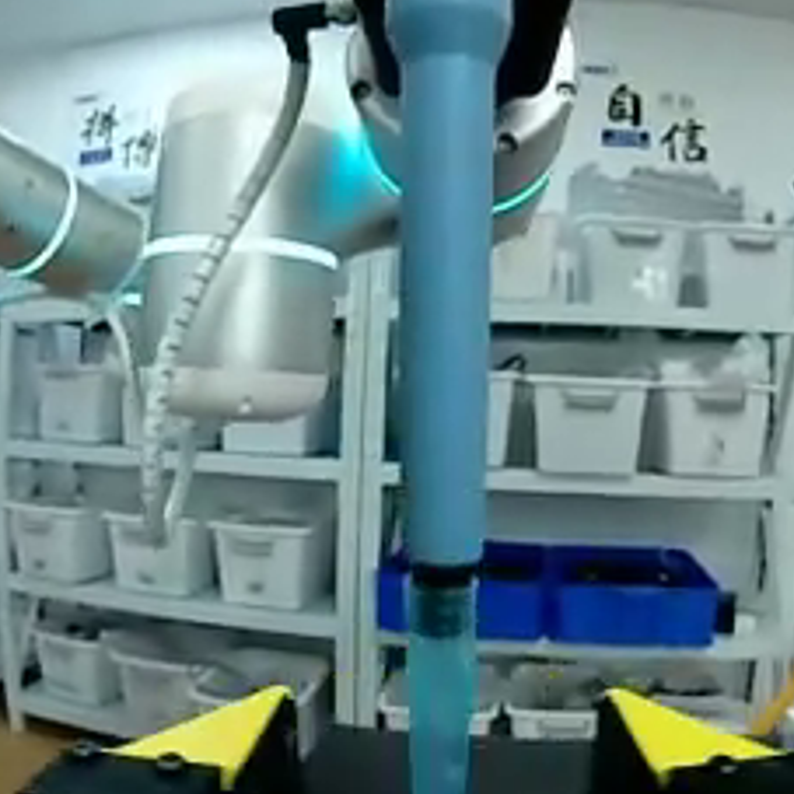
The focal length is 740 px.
narrower than 0.41 meters, the white box at (x=589, y=417)? (Y/N) Answer: Y
